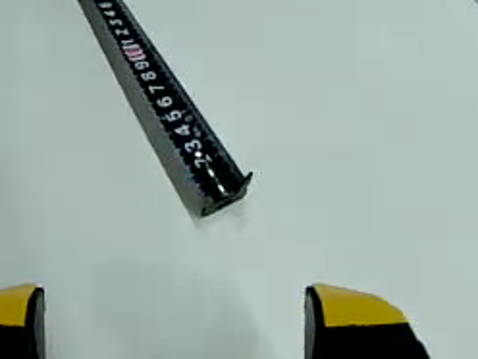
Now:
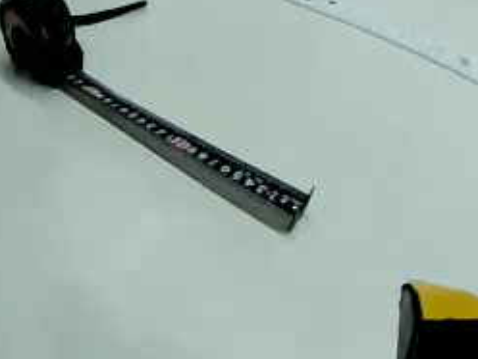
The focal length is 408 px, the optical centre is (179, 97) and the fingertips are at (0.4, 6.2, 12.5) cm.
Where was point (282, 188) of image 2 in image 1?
[219, 154]
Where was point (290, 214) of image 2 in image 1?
[211, 196]
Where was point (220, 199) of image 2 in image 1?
[147, 142]
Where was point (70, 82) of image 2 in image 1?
out of view
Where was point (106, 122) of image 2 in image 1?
[80, 7]
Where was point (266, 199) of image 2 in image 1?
[189, 163]
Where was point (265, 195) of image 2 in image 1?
[190, 157]
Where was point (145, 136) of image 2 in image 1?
[104, 32]
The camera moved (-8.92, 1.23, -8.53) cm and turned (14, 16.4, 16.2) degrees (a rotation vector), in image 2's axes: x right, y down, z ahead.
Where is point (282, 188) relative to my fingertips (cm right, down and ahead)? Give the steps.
In image 1: (219, 154)
Lens distortion: small
Corrected for the turn = (219, 154) rotated by (-14, -16.4, -16.2) degrees = (131, 264)
Parallax in x = 131 - 282 = -151 px
Pixels from centre = 131 - 179 = -48 px
Depth = (focal length * move right - pixels from centre * move ahead) / parallax = (408 * (-8.92) - (-48) * (-8.53)) / (-151) = (-3639.36 - 409.44) / (-151) = -4048.8 / (-151) = 26.8 cm
Right of the camera: about 7.1 cm
Down from the camera: about 6.2 cm
Offset = (right, down, depth) - fingertips = (7.1, 6.2, 26.8) - (0.4, 6.2, 12.5) = (6.7, 0.0, 14.3) cm
Between the fingers? no
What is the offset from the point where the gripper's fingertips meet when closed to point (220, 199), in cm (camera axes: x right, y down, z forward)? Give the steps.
In image 1: (147, 142)
Lens distortion: small
Corrected for the turn = (147, 142) rotated by (-14, -16.4, -16.2) degrees = (50, 280)
Parallax in x = 50 - 220 = -170 px
Pixels from centre = 50 - 179 = -129 px
Depth = (focal length * move right - pixels from centre * move ahead) / parallax = (408 * (-8.92) - (-129) * (-8.53)) / (-170) = (-3639.36 - 1100.37) / (-170) = -4739.73 / (-170) = 27.9 cm
Right of the camera: about 2.9 cm
Down from the camera: about 7.1 cm
Offset = (right, down, depth) - fingertips = (2.9, 7.1, 27.9) - (0.4, 6.2, 12.5) = (2.5, 0.9, 15.4) cm
Between the fingers? no
